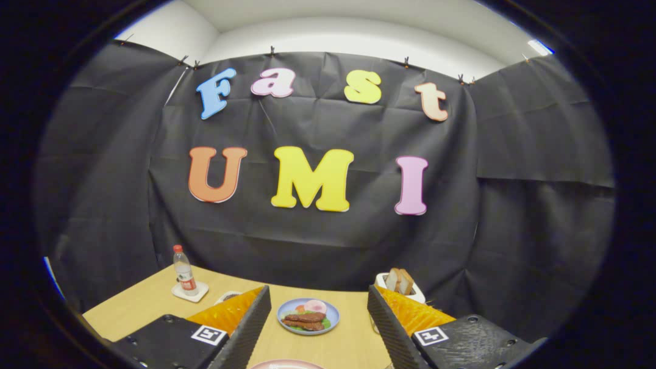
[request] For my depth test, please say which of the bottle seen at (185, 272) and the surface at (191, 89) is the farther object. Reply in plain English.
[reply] Between the bottle seen at (185, 272) and the surface at (191, 89), the greater distance from the camera belongs to the surface at (191, 89).
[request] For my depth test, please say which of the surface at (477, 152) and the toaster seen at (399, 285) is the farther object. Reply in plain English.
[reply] Between the surface at (477, 152) and the toaster seen at (399, 285), the greater distance from the camera belongs to the surface at (477, 152).
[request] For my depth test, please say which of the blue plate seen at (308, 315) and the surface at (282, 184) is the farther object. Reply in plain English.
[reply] Between the blue plate seen at (308, 315) and the surface at (282, 184), the greater distance from the camera belongs to the surface at (282, 184).
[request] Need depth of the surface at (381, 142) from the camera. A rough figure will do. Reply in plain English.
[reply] Looking through the camera, the surface at (381, 142) is about 884 millimetres away.
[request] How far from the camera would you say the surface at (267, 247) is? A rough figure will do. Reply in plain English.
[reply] The surface at (267, 247) has a depth from the camera of 794 millimetres.
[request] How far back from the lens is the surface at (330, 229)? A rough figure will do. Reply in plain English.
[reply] In this image, the depth of the surface at (330, 229) is roughly 821 millimetres.
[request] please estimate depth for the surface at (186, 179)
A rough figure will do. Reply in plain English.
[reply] In camera coordinates, the surface at (186, 179) has a depth of 809 millimetres.
